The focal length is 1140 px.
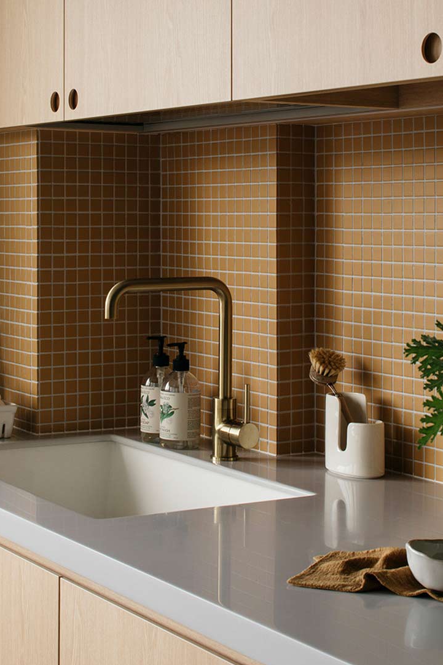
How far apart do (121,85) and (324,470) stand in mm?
815

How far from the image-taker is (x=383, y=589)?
4.68ft

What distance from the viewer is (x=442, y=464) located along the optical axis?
2039mm

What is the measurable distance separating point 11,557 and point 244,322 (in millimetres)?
757

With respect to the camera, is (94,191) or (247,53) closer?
(247,53)

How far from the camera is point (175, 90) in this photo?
1.92 meters

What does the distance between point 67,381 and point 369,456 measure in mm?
828

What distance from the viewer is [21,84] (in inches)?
93.6

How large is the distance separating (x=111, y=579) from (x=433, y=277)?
2.73ft

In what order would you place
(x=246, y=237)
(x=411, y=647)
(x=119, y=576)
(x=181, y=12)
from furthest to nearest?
(x=246, y=237) > (x=181, y=12) > (x=119, y=576) > (x=411, y=647)

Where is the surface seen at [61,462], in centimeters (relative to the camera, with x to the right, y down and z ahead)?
(-35, 29, 251)

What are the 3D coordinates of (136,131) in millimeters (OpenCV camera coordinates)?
(-191, -453, 2546)

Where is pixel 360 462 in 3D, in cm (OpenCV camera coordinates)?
(25, 24, 208)

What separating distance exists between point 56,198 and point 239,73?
0.89m

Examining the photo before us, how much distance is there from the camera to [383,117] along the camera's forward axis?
2.10 metres

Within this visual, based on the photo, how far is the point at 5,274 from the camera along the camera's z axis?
8.85ft

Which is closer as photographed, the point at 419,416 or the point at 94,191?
the point at 419,416

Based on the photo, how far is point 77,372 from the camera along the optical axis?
2.62 metres

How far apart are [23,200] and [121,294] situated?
59cm

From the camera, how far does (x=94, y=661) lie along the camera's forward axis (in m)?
1.63

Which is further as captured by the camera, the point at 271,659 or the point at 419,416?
the point at 419,416

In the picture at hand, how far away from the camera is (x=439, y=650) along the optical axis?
4.02 feet

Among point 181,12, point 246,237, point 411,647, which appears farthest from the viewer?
point 246,237
